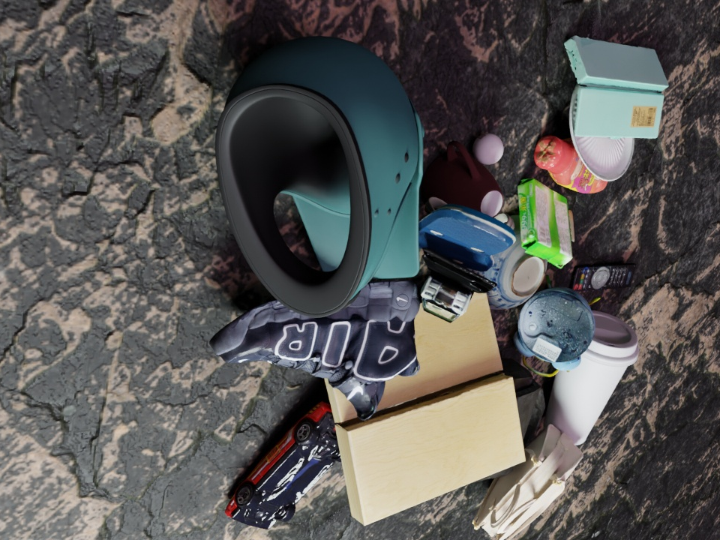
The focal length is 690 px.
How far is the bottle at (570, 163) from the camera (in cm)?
99.8
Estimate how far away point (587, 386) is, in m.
1.123
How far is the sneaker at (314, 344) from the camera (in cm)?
78.3
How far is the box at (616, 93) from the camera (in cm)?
97.6
